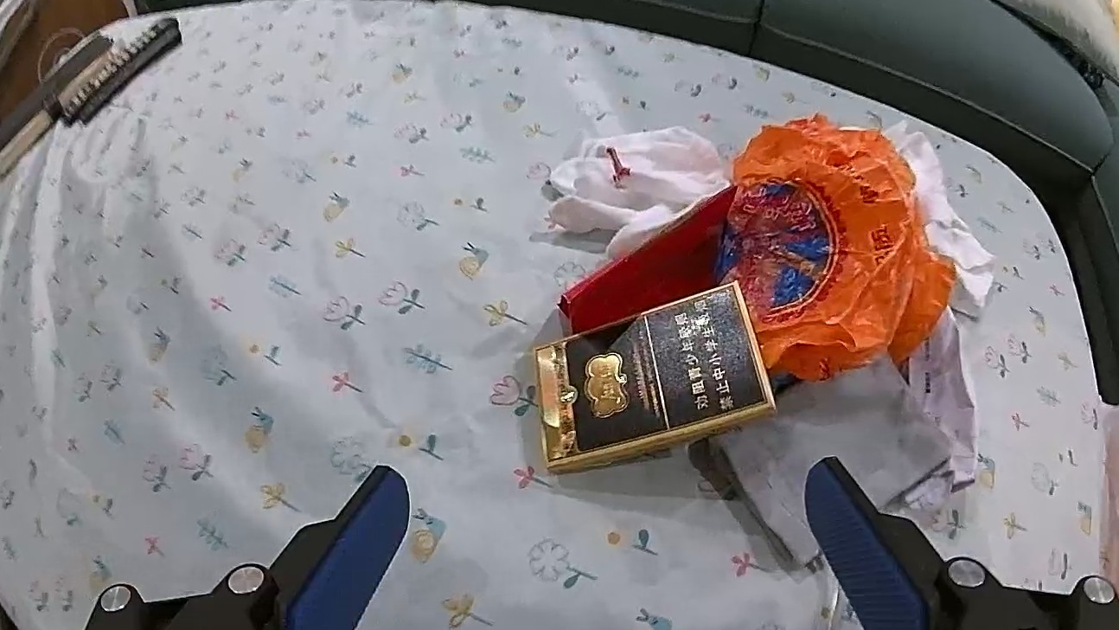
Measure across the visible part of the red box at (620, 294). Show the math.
True size ≈ 8.4 cm
Edge pixels: (564, 328), (723, 233)
Apparent size = √((723 − 564)² + (328 − 233)²) = 185 px
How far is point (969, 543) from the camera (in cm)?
20.0
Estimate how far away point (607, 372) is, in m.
0.21
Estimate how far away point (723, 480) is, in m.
0.22
